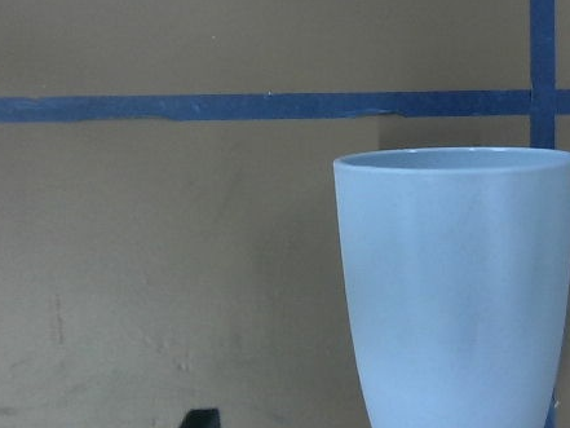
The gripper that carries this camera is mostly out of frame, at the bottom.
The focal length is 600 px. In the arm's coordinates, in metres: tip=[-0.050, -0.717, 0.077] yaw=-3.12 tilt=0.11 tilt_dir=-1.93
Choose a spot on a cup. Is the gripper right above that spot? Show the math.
Cup: pixel (456, 318)
Spot straight below the gripper: (394, 390)
Error right in the picture ≈ 0.018 m
Error up in the picture ≈ 0.024 m
Picture right, in the arm's axes = (cos(yaw), sin(yaw)) = (cos(-3.12), sin(-3.12)) = (-1.000, -0.022)
Picture up, in the arm's axes = (-sin(yaw), cos(yaw)) = (0.022, -1.000)
Move = error right × picture right + error up × picture up = 0.018 × (-1.000, -0.022) + 0.024 × (0.022, -1.000) = (-0.017, -0.024) m
Goal = tip + move = (-0.050, -0.717) + (-0.017, -0.024) = (-0.067, -0.741) m
Length of the move = √((-0.017)² + (-0.024)²) = 0.029 m
Lined up (within 0.02 m)? 0.029 ≥ 0.02, so no
